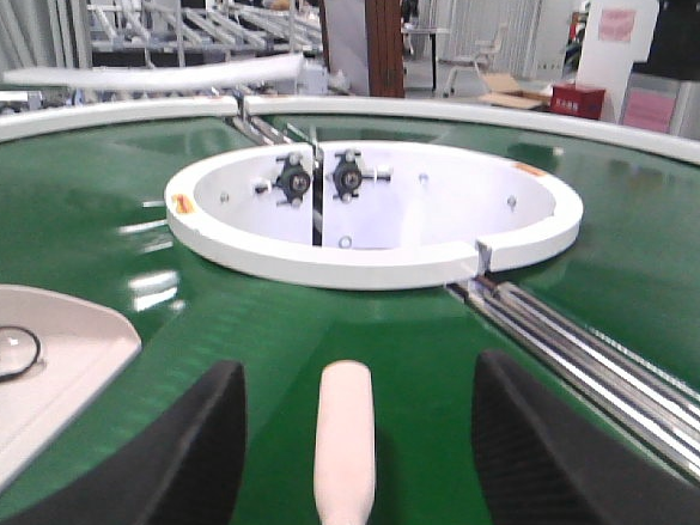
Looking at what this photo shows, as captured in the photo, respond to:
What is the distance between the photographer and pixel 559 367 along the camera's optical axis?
567mm

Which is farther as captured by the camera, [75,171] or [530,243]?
[75,171]

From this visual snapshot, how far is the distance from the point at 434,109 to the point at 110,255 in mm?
1183

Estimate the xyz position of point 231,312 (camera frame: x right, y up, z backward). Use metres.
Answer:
(-0.126, -0.054, -0.634)

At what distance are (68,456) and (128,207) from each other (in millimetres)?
543

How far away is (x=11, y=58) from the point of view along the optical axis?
7.987 ft

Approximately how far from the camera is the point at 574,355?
0.59 meters

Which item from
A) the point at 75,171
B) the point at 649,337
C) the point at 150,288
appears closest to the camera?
the point at 649,337

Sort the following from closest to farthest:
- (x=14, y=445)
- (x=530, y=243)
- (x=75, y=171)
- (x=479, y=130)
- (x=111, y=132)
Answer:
(x=14, y=445), (x=530, y=243), (x=75, y=171), (x=111, y=132), (x=479, y=130)

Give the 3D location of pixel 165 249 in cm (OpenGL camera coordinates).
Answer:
(-24.0, 1.7, -77.7)

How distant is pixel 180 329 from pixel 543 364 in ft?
1.18

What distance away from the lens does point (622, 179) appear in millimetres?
1179

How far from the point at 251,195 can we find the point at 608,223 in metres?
0.61

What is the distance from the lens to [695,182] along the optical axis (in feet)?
3.85

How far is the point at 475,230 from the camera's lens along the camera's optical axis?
1147 mm

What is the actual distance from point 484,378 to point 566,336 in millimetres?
552

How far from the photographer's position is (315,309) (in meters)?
0.65

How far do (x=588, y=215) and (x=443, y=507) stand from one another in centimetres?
70.4

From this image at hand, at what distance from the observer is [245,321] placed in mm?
620

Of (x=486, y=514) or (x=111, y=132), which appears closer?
(x=486, y=514)

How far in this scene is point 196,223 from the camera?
0.76 metres

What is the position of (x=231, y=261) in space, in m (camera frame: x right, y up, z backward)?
(-0.143, 0.001, -0.717)

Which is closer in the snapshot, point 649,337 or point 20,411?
point 20,411
